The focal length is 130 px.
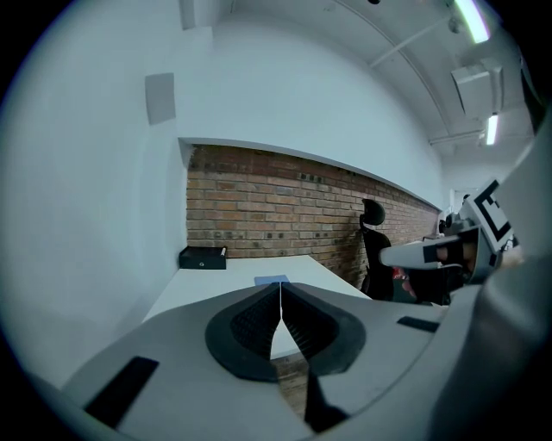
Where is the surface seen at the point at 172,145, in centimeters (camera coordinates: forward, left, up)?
(45.6, 48.4, 33.6)

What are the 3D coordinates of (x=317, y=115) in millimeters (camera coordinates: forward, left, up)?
(678, -253, 652)

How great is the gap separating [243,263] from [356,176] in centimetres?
113.4

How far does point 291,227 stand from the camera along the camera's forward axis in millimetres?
868

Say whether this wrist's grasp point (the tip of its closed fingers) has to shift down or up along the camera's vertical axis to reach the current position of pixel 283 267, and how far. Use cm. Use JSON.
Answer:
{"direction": "down", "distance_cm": 21.8}

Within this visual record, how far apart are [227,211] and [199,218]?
6.57 inches

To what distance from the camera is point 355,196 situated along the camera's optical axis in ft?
3.39

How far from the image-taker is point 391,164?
96.9 cm

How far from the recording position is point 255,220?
2.598ft

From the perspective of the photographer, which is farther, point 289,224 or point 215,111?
point 289,224

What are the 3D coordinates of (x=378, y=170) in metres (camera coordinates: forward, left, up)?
(0.906, -0.847, 0.405)

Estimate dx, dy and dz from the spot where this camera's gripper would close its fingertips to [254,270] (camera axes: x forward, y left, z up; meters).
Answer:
(0.530, 0.125, -0.215)

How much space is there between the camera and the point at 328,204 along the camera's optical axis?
3.101ft

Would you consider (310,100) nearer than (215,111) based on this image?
No

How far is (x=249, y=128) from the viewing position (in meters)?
0.58

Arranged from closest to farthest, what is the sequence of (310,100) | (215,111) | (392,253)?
(392,253) < (215,111) < (310,100)

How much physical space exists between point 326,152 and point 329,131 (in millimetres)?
156

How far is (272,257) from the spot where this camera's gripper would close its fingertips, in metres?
0.75

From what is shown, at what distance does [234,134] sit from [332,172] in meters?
0.74

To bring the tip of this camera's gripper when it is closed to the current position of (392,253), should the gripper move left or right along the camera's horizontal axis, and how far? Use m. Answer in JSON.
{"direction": "right", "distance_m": 0.136}

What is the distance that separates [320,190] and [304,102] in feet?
1.99

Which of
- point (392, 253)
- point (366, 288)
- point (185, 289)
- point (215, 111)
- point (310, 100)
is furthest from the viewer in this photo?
point (366, 288)

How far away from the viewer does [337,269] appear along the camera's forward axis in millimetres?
1034

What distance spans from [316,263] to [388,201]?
119.4cm

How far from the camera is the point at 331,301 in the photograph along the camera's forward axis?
0.222 ft

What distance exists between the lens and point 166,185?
0.47 m

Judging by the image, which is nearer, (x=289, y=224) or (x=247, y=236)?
(x=247, y=236)
